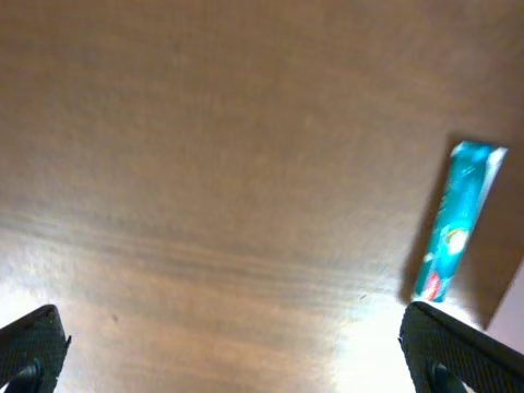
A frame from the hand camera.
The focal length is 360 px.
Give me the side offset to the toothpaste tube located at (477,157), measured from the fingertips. 175 millimetres to the right
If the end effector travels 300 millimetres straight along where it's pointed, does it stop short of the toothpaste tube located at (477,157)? no
